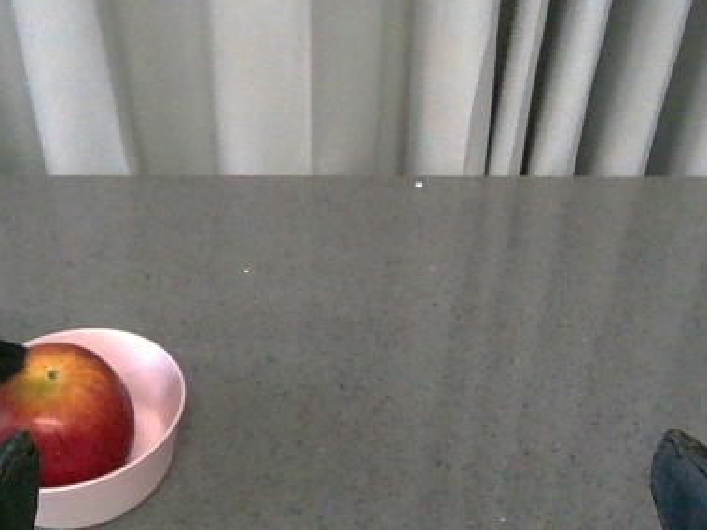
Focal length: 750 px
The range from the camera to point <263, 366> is 19 inches.
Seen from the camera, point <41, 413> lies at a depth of 13 inches.
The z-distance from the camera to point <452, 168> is 28 inches.
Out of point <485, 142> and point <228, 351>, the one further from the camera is point <485, 142>.
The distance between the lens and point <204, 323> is 20 inches.
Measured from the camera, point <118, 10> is 26 inches away.
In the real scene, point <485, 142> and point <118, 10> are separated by 14 inches, point to point.
